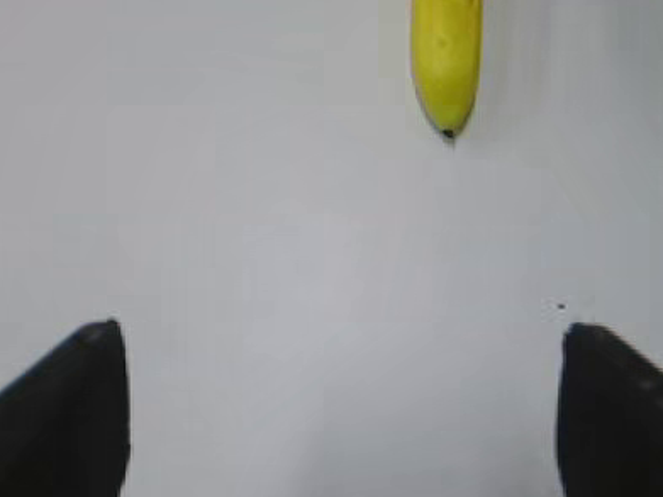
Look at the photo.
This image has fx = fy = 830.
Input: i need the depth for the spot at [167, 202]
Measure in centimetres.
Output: 39.0 cm, roughly.
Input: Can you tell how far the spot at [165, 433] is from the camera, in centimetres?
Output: Approximately 36.6 cm.
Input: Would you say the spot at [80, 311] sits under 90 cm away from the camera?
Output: yes
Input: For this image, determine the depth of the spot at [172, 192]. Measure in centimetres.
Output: 39.2 cm or so.
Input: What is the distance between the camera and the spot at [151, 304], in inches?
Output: The camera is 14.9 in from the spot at [151, 304].
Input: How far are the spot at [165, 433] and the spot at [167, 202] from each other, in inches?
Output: It comes to 4.0 in.
